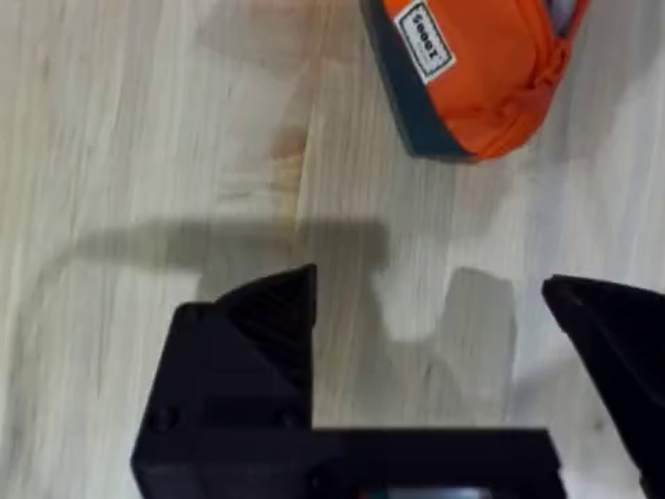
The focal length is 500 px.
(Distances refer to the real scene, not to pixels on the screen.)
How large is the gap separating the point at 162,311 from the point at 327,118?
143mm

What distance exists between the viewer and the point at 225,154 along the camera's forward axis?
0.283 meters

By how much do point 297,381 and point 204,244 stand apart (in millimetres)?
158

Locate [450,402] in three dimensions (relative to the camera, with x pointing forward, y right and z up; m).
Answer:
(0.296, 0.069, -0.089)

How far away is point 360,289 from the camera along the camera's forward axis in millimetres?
291

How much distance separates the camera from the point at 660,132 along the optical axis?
1.053 ft

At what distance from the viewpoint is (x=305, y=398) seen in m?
0.133

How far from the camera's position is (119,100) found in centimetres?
27.6

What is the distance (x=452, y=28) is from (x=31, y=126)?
22.6cm

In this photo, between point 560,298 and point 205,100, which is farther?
point 205,100

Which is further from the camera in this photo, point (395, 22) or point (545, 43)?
point (395, 22)

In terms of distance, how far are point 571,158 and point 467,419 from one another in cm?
16.9

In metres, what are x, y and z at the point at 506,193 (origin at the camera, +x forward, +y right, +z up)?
(0.306, 0.104, 0.034)

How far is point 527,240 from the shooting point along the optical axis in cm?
30.6

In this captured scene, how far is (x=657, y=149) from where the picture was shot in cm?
32.1

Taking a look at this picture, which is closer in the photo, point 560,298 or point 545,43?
point 560,298

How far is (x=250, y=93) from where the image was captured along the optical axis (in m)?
0.286

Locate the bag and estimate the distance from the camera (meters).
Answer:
(475, 76), 0.248 meters
